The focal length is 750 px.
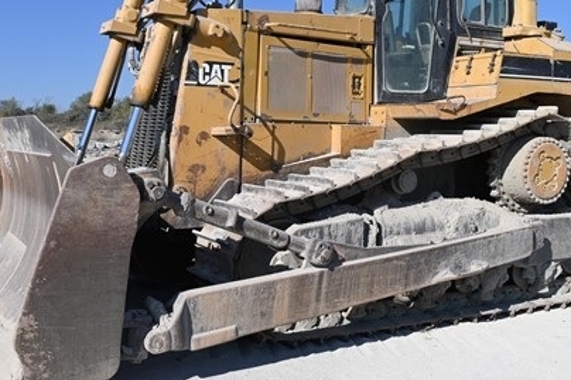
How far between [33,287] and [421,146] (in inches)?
121

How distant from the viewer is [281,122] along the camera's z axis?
236 inches

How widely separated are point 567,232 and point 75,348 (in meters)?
4.39

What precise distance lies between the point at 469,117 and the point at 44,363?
13.9 feet

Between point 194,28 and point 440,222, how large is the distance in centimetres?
246

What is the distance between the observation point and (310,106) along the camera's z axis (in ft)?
20.1

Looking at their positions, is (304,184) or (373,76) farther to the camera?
(373,76)

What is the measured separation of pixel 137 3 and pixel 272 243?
2.73 metres

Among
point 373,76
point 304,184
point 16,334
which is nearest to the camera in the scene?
point 16,334

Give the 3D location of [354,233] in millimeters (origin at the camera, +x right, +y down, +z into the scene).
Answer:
(501, 319, 5515)

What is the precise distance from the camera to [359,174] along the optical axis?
540 cm

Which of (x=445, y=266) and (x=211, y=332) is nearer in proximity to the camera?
(x=211, y=332)

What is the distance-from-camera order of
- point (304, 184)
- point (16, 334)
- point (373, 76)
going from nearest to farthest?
point (16, 334) → point (304, 184) → point (373, 76)

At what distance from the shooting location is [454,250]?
5.69m

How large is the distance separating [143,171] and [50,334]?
1054mm

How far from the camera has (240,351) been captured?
17.5 feet

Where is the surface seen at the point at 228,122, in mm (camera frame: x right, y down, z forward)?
(-434, -514, 5657)

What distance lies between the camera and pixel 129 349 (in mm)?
4421

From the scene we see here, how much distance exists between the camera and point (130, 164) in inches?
243

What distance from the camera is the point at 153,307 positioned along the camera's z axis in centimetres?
460

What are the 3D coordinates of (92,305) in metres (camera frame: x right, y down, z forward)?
(-1.07, 0.64, 4.17)

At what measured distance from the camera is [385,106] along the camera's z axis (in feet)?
21.1
